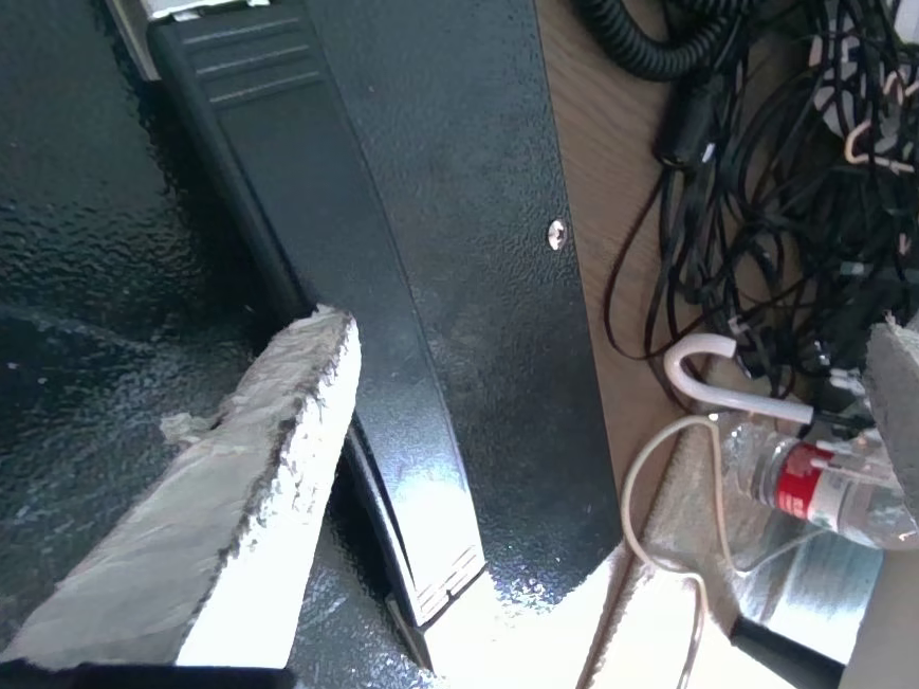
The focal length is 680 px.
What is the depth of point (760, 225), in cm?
52.1
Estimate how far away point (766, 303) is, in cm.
54.0
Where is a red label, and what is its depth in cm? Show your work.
Position in the image: (798, 479)
Opposite edges: (788, 512), (812, 444)
Span in pixels = sqrt((812 - 788)**2 + (512 - 444)**2) = 72 px
Physical span ~ 6.0 cm
Depth = focal length * physical span / span in pixels = 680 * 6.0 / 72 = 56.7 cm
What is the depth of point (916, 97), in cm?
53.9
